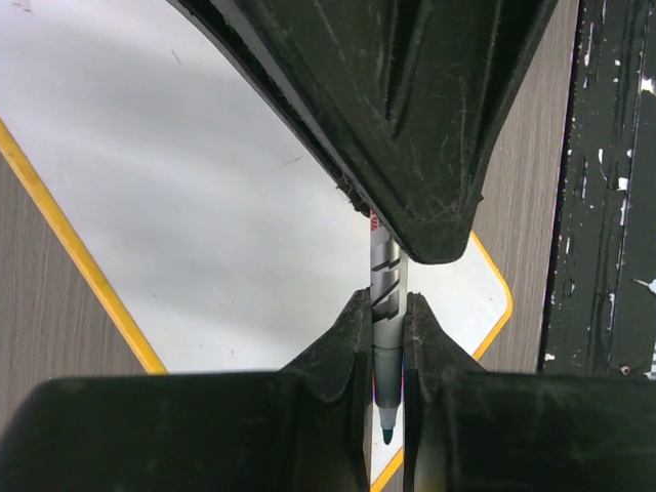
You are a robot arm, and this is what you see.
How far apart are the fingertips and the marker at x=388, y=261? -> 1.5 in
